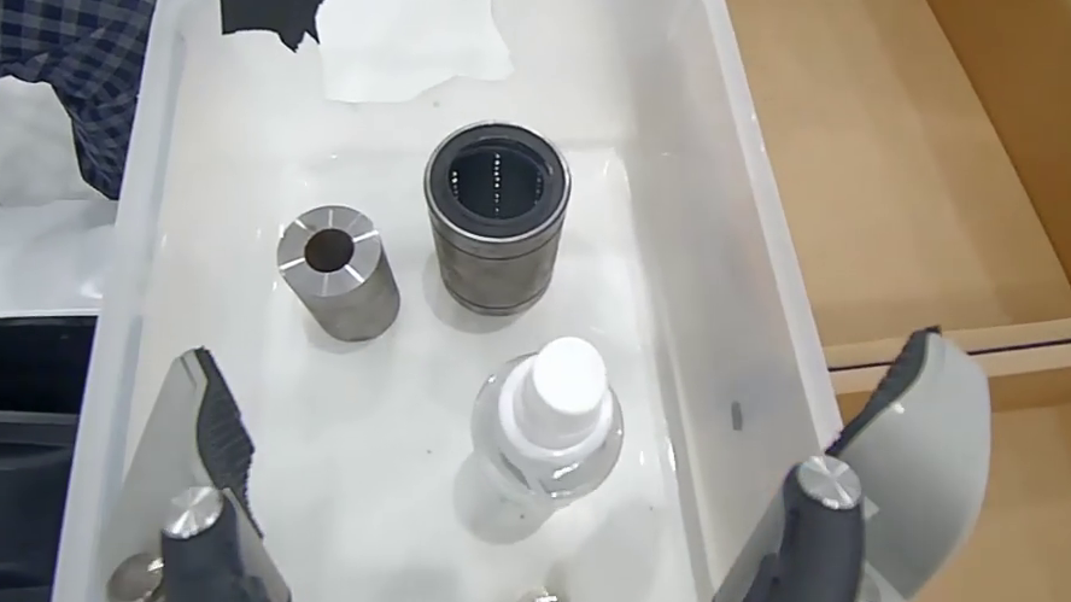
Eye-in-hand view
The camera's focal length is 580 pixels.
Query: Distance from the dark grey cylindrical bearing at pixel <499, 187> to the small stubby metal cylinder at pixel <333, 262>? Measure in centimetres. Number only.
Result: 7
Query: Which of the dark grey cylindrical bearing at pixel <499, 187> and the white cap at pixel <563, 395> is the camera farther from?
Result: dark grey cylindrical bearing
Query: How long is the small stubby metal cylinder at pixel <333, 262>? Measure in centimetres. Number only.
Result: 6
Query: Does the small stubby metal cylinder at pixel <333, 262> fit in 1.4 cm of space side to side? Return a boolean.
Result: False
